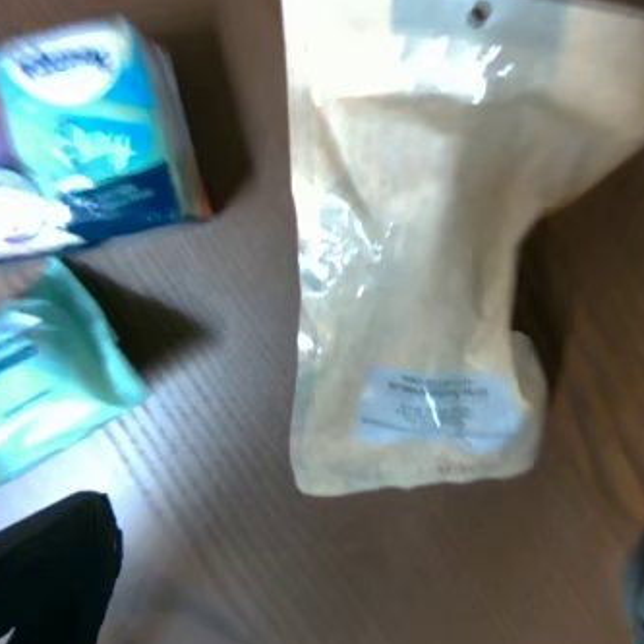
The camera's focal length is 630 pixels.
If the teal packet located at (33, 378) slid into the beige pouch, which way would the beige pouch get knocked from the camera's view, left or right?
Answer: Right.
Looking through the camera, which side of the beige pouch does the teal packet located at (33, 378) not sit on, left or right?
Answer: Right.
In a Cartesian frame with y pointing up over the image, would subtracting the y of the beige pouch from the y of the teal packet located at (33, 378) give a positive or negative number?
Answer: Negative.
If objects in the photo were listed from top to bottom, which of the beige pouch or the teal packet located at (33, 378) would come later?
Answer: The teal packet.
